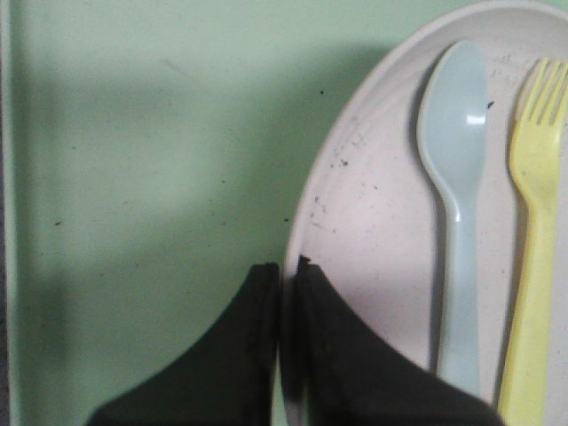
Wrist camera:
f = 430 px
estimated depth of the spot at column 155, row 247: 17 centimetres
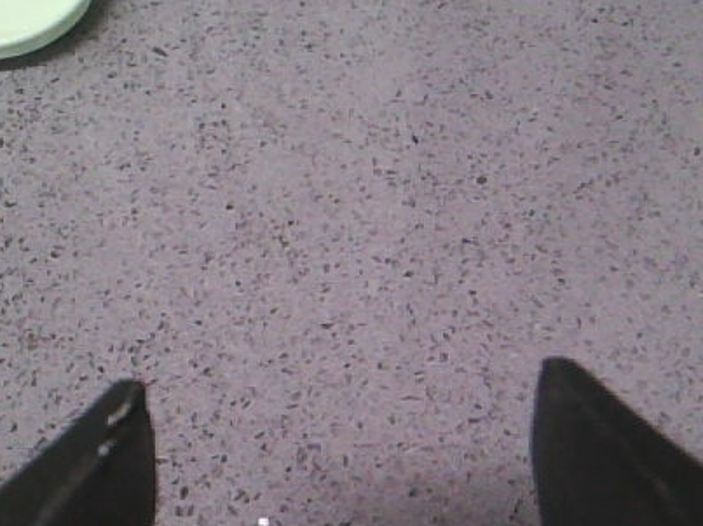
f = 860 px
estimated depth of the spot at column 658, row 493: 8 centimetres
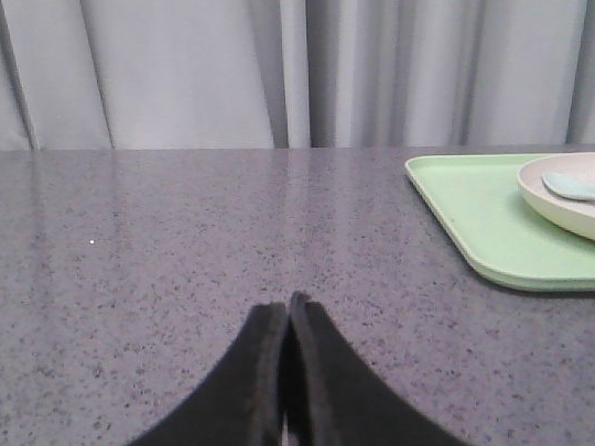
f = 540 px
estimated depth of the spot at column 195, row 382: 25 centimetres
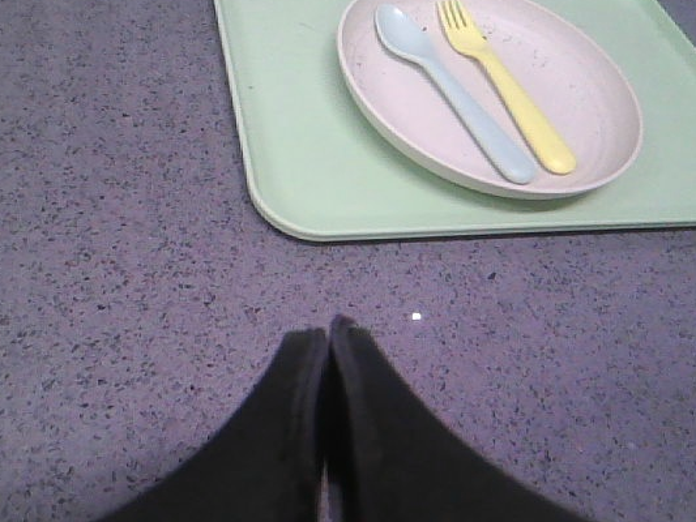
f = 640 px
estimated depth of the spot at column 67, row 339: 26 centimetres
